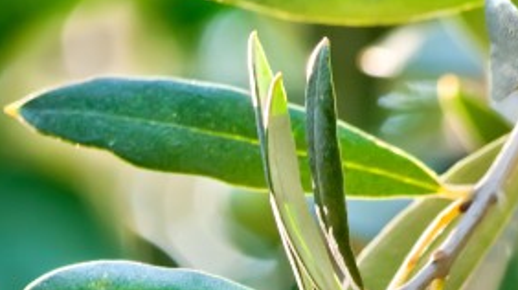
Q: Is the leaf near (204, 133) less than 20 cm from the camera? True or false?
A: false
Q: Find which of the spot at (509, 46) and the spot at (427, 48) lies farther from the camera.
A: the spot at (427, 48)
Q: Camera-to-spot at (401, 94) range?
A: 53.2 cm
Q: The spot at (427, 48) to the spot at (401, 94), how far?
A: 2.1 cm
